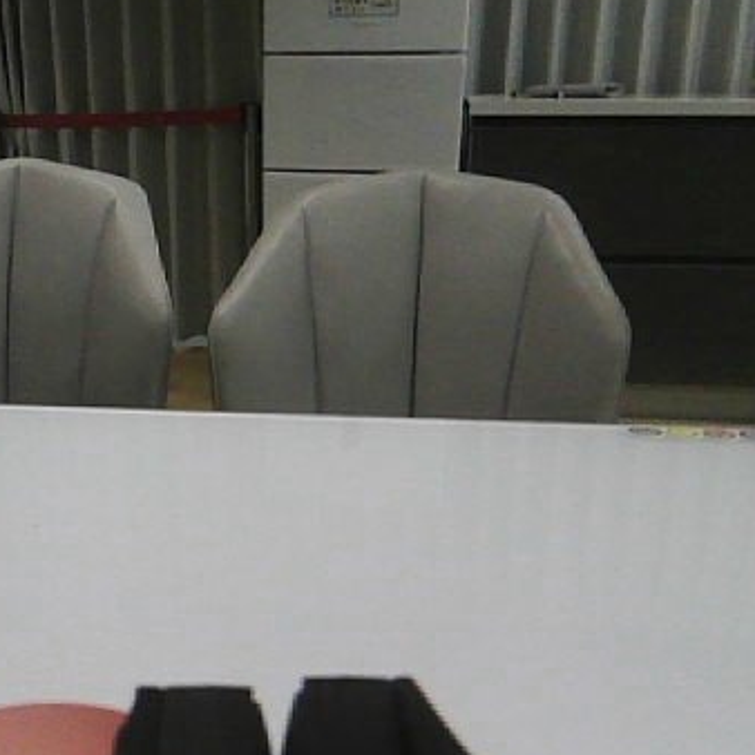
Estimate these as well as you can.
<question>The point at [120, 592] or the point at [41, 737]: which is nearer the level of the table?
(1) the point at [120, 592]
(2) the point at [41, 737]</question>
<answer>(1) the point at [120, 592]</answer>
